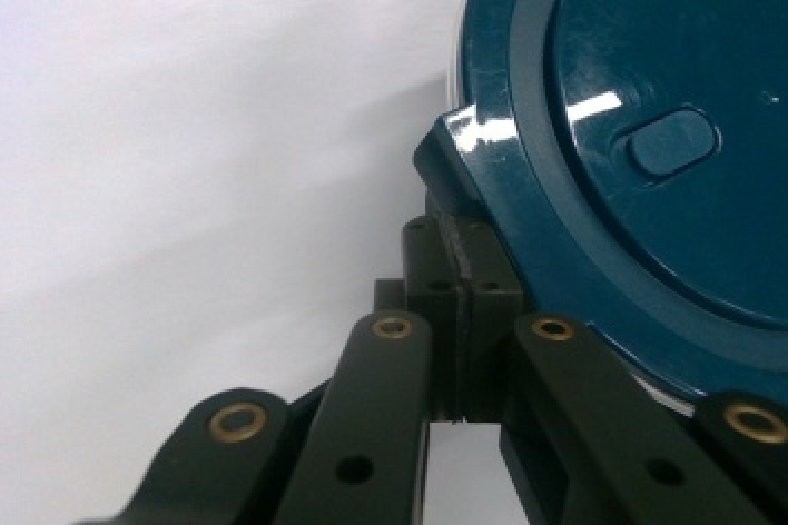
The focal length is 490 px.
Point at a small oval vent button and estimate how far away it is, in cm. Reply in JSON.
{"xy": [671, 141], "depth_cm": 10.3}
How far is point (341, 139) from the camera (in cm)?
16.3
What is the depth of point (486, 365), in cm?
8.4
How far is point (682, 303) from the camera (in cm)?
10.1
